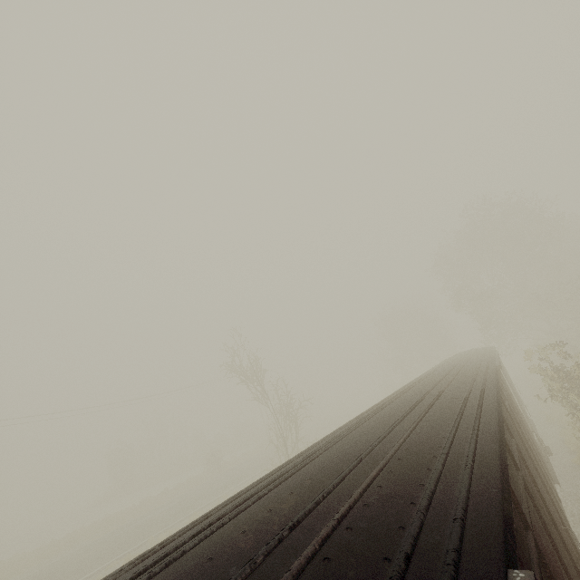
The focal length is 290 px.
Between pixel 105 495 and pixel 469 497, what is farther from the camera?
pixel 105 495

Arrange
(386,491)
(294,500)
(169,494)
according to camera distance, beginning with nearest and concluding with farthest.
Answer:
(386,491) → (294,500) → (169,494)

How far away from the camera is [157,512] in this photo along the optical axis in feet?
80.3

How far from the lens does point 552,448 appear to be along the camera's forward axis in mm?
14172

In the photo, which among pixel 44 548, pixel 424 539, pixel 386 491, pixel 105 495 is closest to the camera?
pixel 424 539

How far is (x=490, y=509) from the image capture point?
80.4 inches

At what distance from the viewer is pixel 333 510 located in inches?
91.3

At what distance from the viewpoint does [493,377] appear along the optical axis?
7.50m

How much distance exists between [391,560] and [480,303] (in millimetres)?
31616

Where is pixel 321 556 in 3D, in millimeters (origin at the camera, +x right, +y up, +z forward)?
(195, -1663, 1807)

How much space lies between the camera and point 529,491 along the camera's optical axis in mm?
3607

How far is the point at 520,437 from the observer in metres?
6.03

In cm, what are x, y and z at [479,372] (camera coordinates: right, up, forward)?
(576, -249, 880)

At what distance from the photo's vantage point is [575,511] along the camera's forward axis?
933 centimetres

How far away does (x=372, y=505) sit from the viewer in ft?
7.55

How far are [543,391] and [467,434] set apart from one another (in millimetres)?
30197

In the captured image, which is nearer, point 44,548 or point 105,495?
point 44,548

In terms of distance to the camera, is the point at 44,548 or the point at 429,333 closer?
the point at 44,548

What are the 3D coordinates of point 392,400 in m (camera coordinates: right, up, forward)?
(2.52, -2.70, 7.11)
